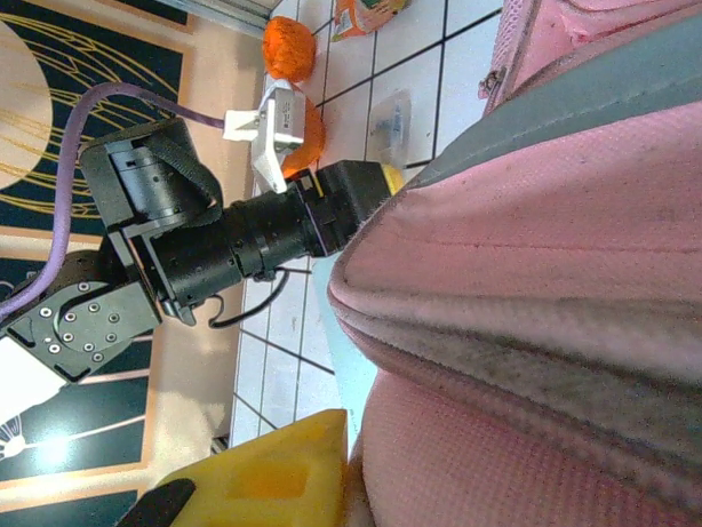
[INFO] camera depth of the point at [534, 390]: 0.061 m
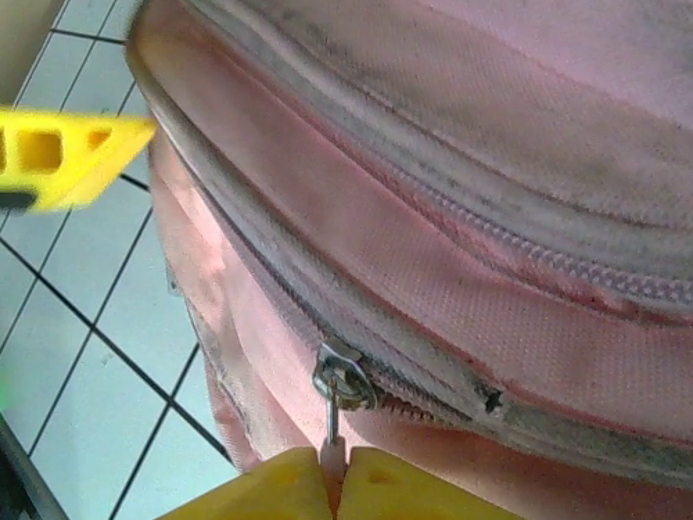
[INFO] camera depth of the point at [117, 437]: 0.312 m
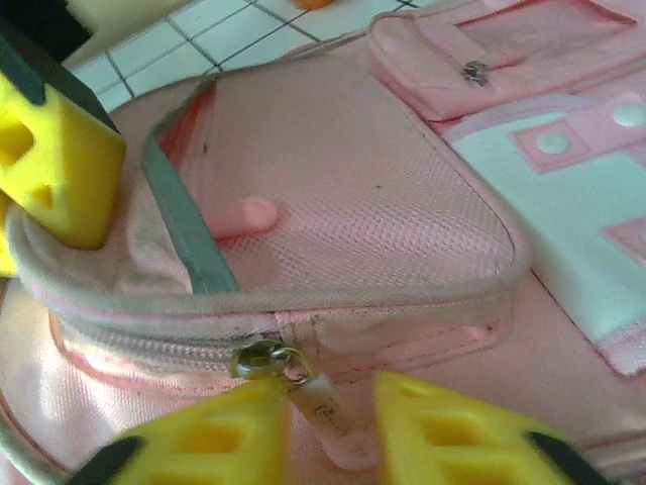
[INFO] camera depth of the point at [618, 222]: 0.138 m
